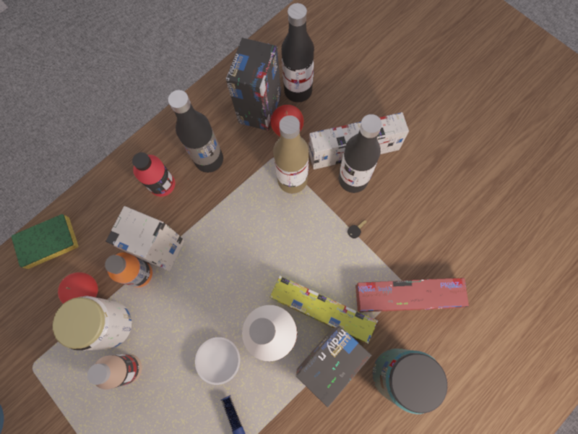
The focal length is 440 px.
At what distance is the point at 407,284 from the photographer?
0.772 m

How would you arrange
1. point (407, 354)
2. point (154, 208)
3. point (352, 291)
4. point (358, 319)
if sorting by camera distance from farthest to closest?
point (154, 208) > point (352, 291) > point (358, 319) > point (407, 354)

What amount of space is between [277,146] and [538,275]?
538mm

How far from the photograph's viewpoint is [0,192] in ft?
5.080

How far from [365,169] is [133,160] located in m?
0.403

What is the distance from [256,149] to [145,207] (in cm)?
24.9

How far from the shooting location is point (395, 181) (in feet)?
2.845

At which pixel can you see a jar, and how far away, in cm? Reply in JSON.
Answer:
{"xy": [410, 380], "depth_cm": 62.8}

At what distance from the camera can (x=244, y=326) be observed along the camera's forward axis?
0.611 m

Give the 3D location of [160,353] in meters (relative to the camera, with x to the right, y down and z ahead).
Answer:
(-0.231, 0.246, 0.790)

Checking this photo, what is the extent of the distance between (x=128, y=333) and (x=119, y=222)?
0.214 meters

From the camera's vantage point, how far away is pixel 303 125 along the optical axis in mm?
873

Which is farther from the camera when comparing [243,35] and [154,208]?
[243,35]

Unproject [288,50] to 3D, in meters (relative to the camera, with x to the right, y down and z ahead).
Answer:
(-0.001, -0.293, 0.774)

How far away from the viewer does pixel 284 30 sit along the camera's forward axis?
969 mm

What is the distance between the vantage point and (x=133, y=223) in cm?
71.4

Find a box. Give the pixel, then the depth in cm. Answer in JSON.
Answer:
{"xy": [254, 83], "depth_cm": 75.2}

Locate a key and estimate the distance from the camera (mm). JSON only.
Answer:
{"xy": [355, 230], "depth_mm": 838}

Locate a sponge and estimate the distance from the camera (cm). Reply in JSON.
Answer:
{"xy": [44, 241], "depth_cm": 82.7}

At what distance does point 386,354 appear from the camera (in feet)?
2.427

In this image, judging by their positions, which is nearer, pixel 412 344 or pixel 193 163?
pixel 412 344
